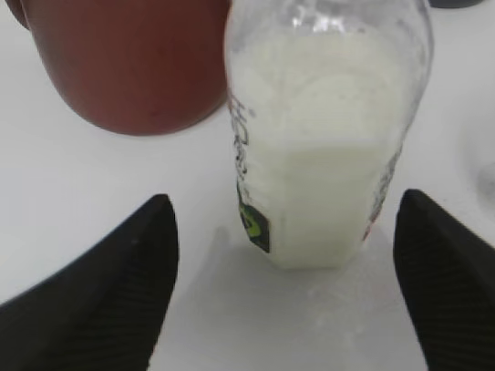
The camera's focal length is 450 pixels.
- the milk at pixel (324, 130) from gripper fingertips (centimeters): 3.1
